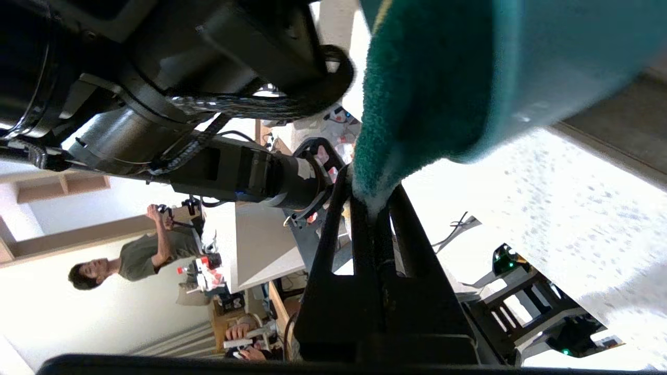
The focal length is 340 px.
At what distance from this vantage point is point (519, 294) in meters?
0.883

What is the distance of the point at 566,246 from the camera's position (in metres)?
0.234

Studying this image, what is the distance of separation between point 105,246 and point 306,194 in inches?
134.81

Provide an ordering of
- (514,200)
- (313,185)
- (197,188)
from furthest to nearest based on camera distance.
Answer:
(313,185) > (197,188) > (514,200)

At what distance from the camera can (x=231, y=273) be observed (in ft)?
5.153

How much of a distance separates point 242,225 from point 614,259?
4.836ft

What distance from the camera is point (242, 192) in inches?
17.35

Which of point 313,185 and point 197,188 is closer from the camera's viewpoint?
point 197,188

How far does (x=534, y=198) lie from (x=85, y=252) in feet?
12.413

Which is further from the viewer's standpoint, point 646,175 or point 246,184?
point 246,184

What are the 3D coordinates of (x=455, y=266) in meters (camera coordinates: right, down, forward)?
(0.400, 0.269, 1.136)

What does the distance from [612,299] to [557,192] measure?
0.250 ft

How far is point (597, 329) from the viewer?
2.803ft

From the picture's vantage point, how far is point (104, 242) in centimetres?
312.3

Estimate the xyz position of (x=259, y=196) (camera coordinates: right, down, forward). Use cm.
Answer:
(-10.7, 1.3, 46.3)

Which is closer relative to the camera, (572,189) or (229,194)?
(572,189)

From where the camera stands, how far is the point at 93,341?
3242 millimetres

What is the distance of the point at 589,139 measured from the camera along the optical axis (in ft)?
0.704

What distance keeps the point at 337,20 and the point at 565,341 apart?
99.7 centimetres

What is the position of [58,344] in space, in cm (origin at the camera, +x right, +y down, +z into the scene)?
(-260.6, 146.7, 308.6)

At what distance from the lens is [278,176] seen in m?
0.490

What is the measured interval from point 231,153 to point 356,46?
201 millimetres

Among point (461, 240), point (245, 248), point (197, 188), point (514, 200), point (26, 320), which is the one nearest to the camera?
point (514, 200)
